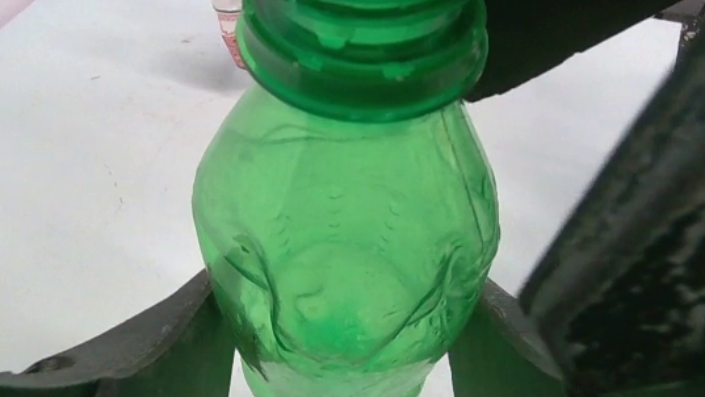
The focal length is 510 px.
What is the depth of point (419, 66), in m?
0.07
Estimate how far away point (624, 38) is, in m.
0.48
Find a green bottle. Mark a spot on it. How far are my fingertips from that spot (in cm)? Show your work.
Where the fingertips would meet: pixel (344, 268), depth: about 14.9 cm
Green bottle: pixel (344, 196), depth: about 8.1 cm
Forward = object depth - fingertip depth = 8.1 - 14.9 = -6.8 cm
Right of the fingertips: about 0.1 cm
Down from the fingertips: about -1.9 cm
Distance = sqrt(forward^2 + right^2 + down^2) = sqrt((-6.8)^2 + 0.1^2 + (-1.9)^2) = 7.1 cm
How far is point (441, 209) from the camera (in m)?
0.09
